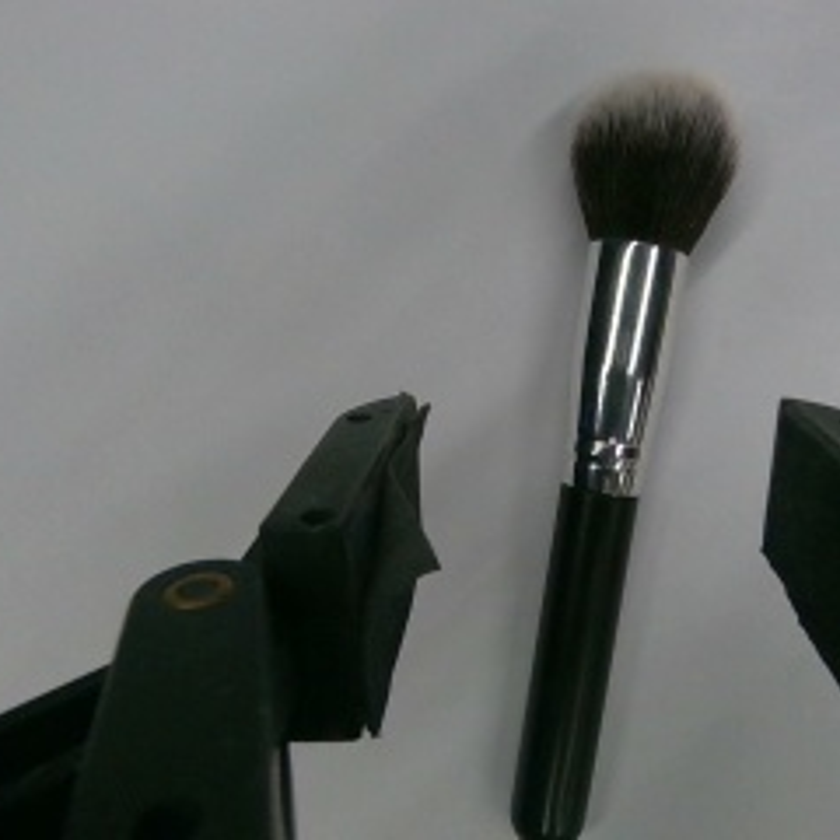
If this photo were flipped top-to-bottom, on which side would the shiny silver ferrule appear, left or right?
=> right
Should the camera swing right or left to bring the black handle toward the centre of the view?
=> right
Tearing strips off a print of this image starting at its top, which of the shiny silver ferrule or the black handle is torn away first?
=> the shiny silver ferrule
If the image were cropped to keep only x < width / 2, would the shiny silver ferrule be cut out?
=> yes
